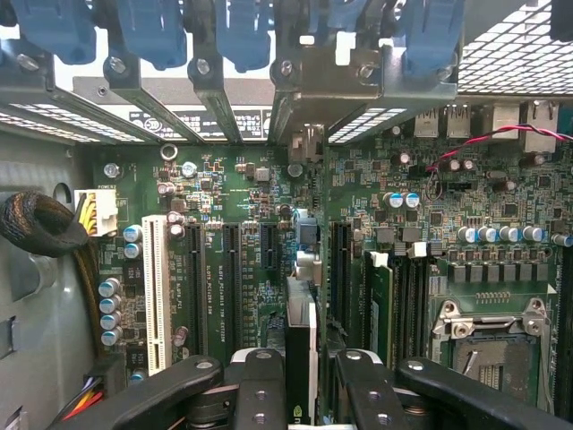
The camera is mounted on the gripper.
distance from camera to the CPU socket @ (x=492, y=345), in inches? about 8.5 in
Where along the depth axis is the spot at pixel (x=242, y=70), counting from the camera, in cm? about 8.4 cm
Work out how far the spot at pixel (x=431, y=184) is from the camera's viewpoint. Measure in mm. about 205 mm
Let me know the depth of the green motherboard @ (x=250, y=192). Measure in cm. about 19.9 cm
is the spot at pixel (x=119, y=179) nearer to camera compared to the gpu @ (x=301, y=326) no
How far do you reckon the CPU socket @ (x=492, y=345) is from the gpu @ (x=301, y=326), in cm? about 15.4 cm
